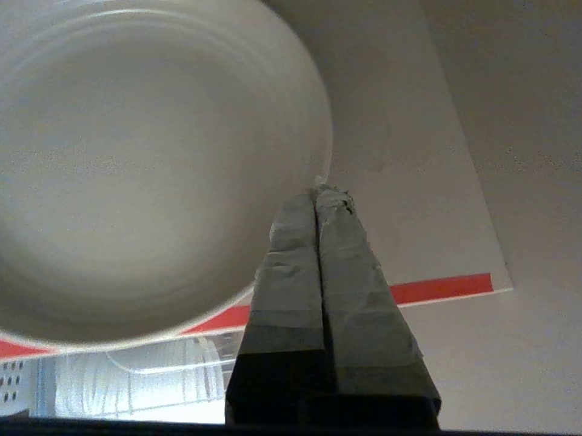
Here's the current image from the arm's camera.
Seen from the camera, the spot at pixel <163, 209> lies at a depth of 7.9 inches.
Seen from the camera, the spot at pixel <399, 289> lies at a depth of 7.7 inches.
Seen from the camera, the spot at pixel <336, 161> lies at a depth of 8.6 inches.
Seen from the camera, the spot at pixel <456, 74> lies at a depth of 9.4 inches.
Seen from the camera, the spot at pixel <33, 53> lies at a depth of 8.5 inches.
